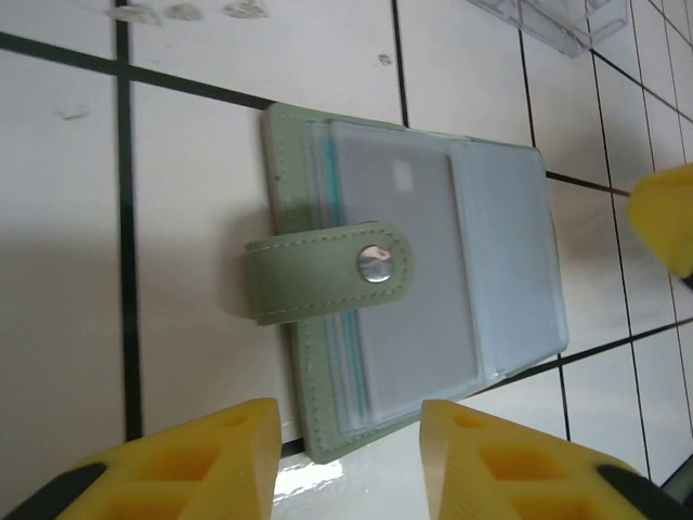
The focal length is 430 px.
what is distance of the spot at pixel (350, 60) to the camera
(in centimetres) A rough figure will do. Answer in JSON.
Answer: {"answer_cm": 15}
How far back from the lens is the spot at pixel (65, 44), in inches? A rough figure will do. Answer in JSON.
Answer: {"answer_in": 4}
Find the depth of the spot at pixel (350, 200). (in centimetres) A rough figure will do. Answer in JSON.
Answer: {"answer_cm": 14}
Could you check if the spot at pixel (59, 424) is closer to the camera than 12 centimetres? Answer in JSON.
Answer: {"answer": true}
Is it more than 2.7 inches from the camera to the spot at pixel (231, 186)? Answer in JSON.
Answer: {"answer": true}
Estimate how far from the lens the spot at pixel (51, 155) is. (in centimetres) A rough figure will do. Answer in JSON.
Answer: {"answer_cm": 9}
